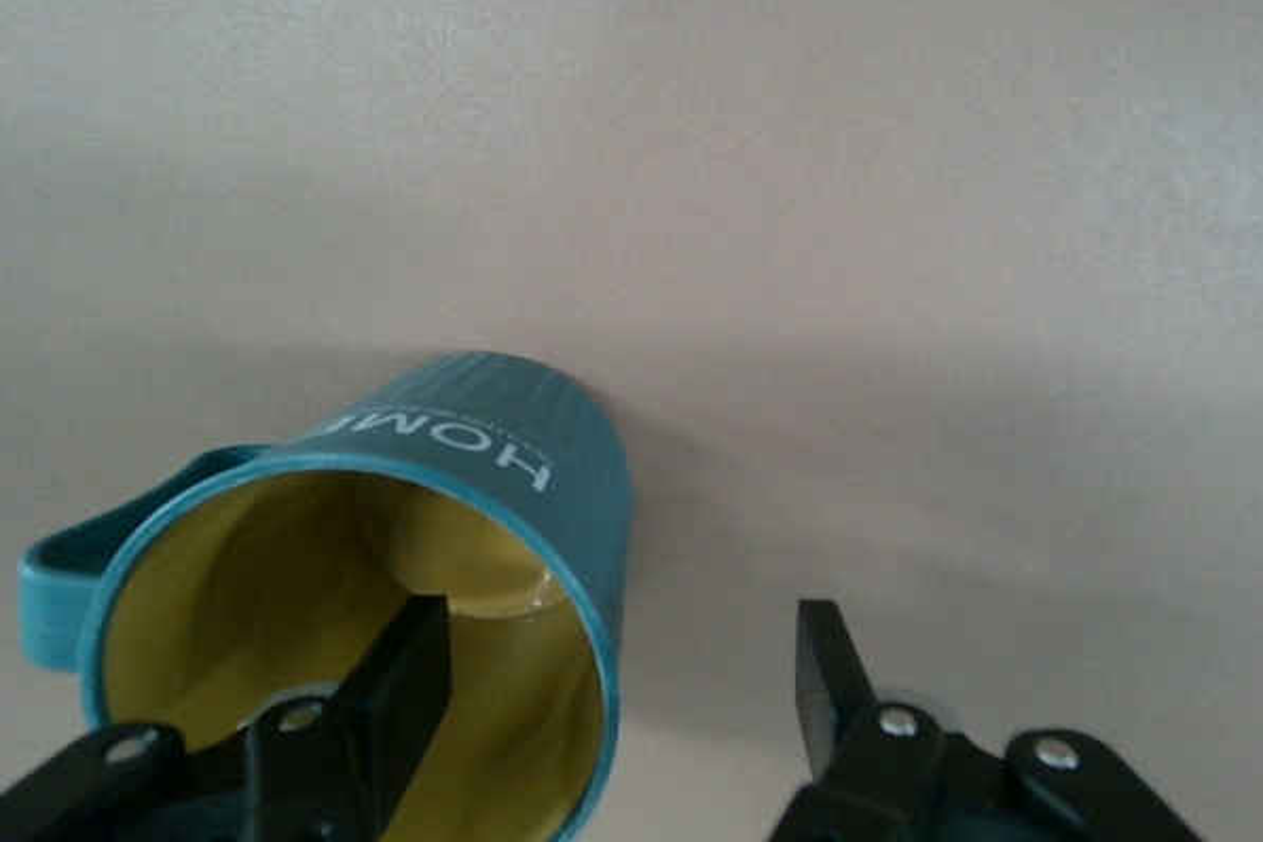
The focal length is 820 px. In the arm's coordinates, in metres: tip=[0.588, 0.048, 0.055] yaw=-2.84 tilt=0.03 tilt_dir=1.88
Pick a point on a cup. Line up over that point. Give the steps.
Cup: at (233, 589)
Spot straight below the gripper: (628, 635)
Error right in the image ≈ -0.079 m
Error up in the image ≈ 0.010 m
Image right, in the arm's axes = (cos(yaw), sin(yaw)) = (cos(-2.84), sin(-2.84)) = (-0.955, -0.297)
Image up, in the arm's axes = (-sin(yaw), cos(yaw)) = (0.297, -0.955)
Move = error right × image right + error up × image up = -0.079 × (-0.955, -0.297) + 0.010 × (0.297, -0.955) = (0.078, 0.014) m
New position = tip + move = (0.588, 0.048) + (0.078, 0.014) = (0.666, 0.062) m
Distance to move = √(0.078² + 0.014²) = 0.079 m
Lined up before moving (within 0.02 m)? 0.079 ≥ 0.02, so no
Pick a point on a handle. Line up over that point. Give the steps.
Handle: at (64, 565)
Spot straight below the gripper: (628, 635)
Error right in the image ≈ -0.097 m
Error up in the image ≈ 0.024 m
Image right, in the arm's axes = (cos(yaw), sin(yaw)) = (cos(-2.84), sin(-2.84)) = (-0.955, -0.297)
Image up, in the arm's axes = (-sin(yaw), cos(yaw)) = (0.297, -0.955)
Move = error right × image right + error up × image up = -0.097 × (-0.955, -0.297) + 0.024 × (0.297, -0.955) = (0.100, 0.006) m
New position = tip + move = (0.588, 0.048) + (0.100, 0.006) = (0.688, 0.054) m
Distance to move = √(0.100² + 0.006²) = 0.100 m
Lined up before moving (within 0.02 m)? 0.100 ≥ 0.02, so no
